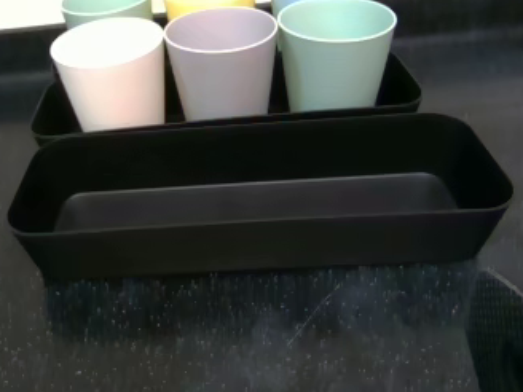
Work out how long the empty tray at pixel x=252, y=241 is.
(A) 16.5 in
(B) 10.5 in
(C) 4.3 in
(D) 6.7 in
B
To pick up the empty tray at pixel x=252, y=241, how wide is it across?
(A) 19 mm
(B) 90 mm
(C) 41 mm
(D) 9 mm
B
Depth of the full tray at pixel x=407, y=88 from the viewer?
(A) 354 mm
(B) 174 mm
A
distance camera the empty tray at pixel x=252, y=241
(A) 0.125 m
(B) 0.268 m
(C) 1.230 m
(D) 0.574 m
B
